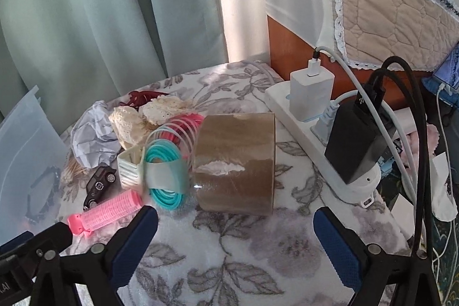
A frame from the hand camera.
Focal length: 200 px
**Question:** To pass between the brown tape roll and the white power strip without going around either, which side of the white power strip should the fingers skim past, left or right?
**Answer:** left

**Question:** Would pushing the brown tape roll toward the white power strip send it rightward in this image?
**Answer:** yes

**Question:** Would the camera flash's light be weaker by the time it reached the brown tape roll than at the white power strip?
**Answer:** no

